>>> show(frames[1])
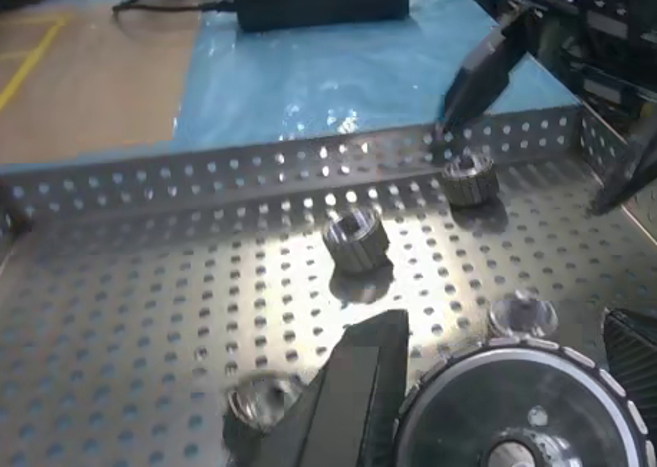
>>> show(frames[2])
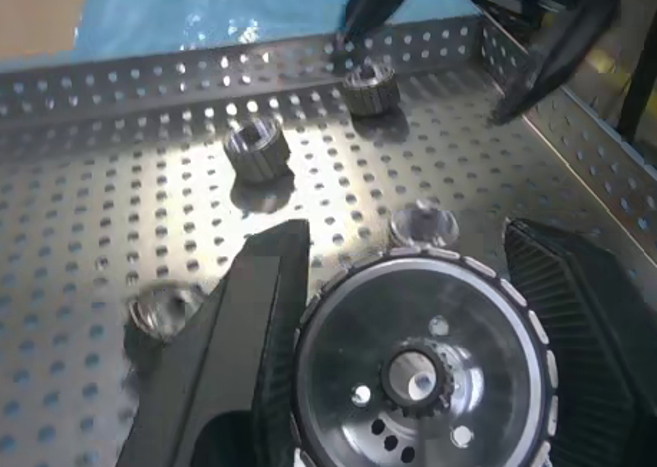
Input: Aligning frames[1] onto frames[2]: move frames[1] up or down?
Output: up
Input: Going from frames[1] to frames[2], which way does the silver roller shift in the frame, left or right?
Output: left
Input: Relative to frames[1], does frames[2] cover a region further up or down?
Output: down
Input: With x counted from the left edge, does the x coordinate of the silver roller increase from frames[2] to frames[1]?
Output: yes
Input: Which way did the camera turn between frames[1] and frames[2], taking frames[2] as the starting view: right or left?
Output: left
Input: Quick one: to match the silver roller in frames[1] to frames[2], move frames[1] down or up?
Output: up
